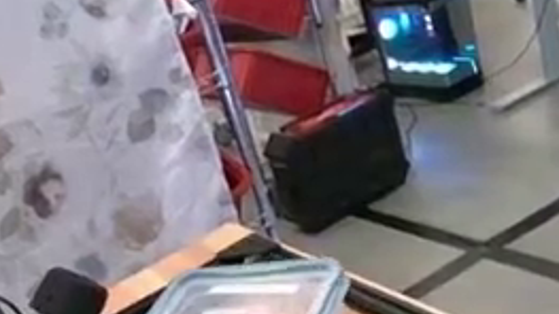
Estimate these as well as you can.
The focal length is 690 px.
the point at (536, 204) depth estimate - 8 feet
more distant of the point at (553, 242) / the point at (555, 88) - The point at (555, 88)
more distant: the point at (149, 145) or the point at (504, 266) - The point at (504, 266)
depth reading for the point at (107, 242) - 4 feet
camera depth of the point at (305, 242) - 9 feet
